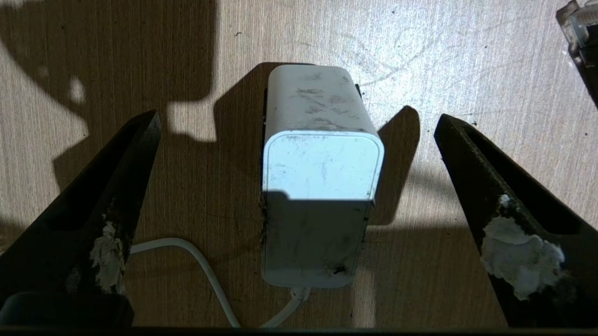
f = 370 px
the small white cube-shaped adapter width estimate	1 inch.
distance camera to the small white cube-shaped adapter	3 inches.
